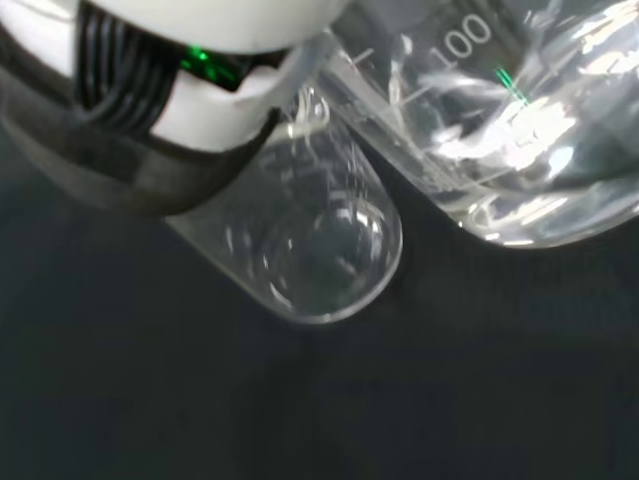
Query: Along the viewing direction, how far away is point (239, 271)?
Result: 29.3 cm
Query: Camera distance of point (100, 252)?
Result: 33.6 cm
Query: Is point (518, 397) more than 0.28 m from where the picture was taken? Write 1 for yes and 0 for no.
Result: 0
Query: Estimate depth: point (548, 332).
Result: 22.5 cm
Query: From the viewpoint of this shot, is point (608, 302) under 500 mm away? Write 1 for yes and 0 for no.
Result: 1
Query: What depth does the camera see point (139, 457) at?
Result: 26.8 cm
